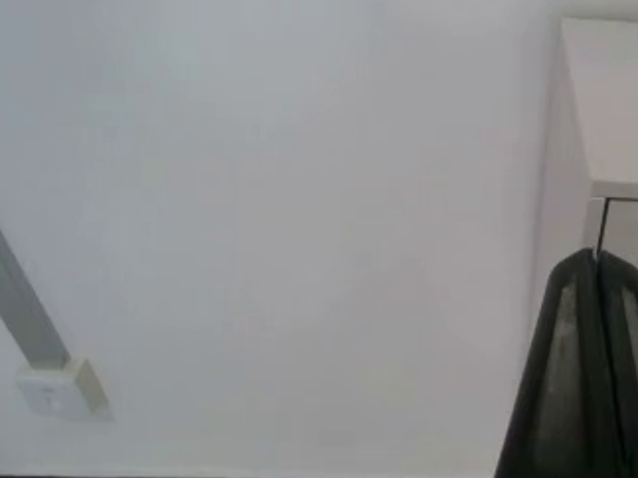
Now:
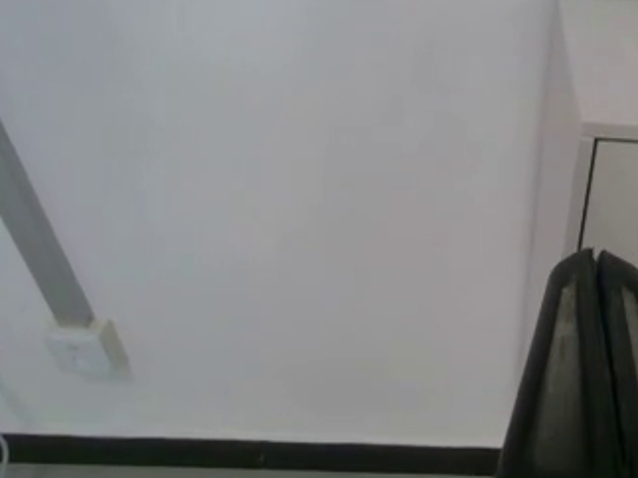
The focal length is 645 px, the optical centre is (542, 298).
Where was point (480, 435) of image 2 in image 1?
[475, 471]
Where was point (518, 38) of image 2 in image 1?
[518, 64]
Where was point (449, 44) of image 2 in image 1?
[443, 71]
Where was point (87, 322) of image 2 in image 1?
[62, 364]
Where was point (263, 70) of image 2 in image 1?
[241, 100]
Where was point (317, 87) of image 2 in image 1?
[299, 118]
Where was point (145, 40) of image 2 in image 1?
[111, 69]
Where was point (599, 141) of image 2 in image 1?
[611, 200]
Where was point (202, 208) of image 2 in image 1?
[180, 245]
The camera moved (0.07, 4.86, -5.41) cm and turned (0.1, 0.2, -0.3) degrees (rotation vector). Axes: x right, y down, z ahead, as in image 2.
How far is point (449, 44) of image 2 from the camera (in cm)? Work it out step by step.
In image 1: (443, 71)
Lens distortion: small
With the camera's turn undone = (443, 71) rotated by (-0.1, -0.2, 0.3) degrees = (442, 72)
Shift in y = 72 - 44 = 28 px
Pixels from centre = 72 - 298 = -226 px
Depth = (focal length * move down - pixels from centre * move ahead) / shift = (645 * 4.86 - (-226) * (-5.41)) / 28 = (3134.7 - 1222.66) / 28 = 1912.04 / 28 = 68.3 cm
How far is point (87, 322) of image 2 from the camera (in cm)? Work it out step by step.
In image 1: (62, 364)
Lens distortion: small
With the camera's turn undone = (62, 364) rotated by (-0.1, -0.2, 0.3) degrees = (58, 363)
Shift in y = 363 - 322 = 41 px
Pixels from centre = 363 - 298 = 65 px
Depth = (focal length * move down - pixels from centre * move ahead) / shift = (645 * 4.86 - 65 * (-5.41)) / 41 = (3134.7 - (-351.65)) / 41 = 3486.35 / 41 = 85.0 cm
